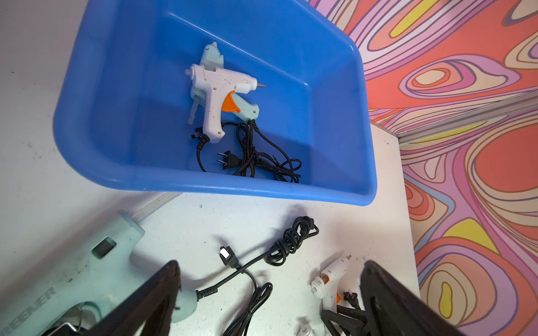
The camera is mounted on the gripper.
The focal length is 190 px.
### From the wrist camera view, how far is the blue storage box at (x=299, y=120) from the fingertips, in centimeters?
37.2

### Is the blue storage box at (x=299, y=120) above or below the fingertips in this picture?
above

